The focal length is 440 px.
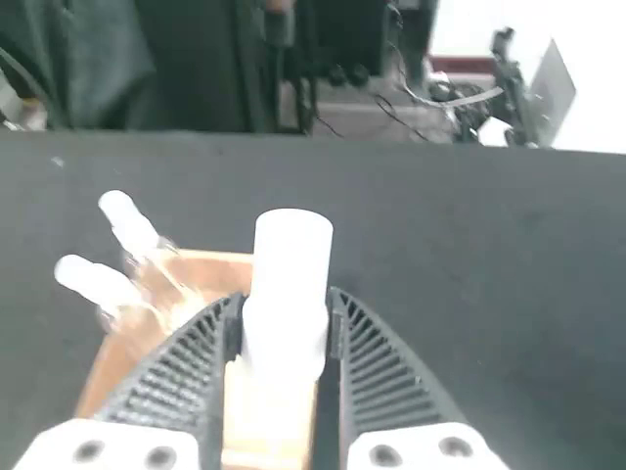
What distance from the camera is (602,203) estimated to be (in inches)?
16.28

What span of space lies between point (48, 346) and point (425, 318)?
0.322m

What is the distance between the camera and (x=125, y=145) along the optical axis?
1.722ft

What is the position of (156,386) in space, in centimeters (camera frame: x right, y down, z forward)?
(-3.0, 3.2, 9.0)

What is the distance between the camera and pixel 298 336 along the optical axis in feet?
0.402

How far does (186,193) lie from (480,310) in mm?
309

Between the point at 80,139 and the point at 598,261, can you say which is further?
the point at 80,139

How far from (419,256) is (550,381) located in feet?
0.451

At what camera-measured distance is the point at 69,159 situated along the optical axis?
520 mm

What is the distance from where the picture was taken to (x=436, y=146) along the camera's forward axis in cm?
47.3

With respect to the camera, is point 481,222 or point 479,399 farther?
point 481,222

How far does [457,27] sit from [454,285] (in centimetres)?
120.3

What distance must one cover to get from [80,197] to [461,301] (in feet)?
1.319

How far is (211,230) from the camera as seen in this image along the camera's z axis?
0.439 m

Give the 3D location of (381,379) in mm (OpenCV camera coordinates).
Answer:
(16, 31, 93)

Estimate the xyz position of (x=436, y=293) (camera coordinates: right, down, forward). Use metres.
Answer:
(0.110, 0.053, 0.376)

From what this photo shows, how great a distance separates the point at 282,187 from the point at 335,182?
0.184ft

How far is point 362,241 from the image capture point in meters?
0.413

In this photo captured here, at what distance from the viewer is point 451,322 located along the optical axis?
1.183 feet

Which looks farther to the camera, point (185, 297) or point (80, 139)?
point (80, 139)

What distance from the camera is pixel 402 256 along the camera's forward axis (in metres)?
0.400

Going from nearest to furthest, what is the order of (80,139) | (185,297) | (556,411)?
(556,411) → (185,297) → (80,139)

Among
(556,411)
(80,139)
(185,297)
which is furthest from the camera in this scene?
(80,139)
